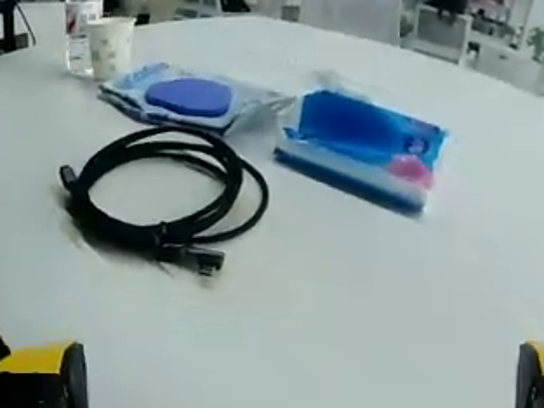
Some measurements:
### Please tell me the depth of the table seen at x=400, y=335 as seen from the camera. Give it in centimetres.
17.4 centimetres

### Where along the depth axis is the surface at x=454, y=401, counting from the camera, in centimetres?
14.0 centimetres

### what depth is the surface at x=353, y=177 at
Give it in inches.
11.2 inches

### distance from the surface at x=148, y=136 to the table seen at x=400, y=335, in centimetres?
25.8 centimetres

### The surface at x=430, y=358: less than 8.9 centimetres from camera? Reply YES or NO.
NO

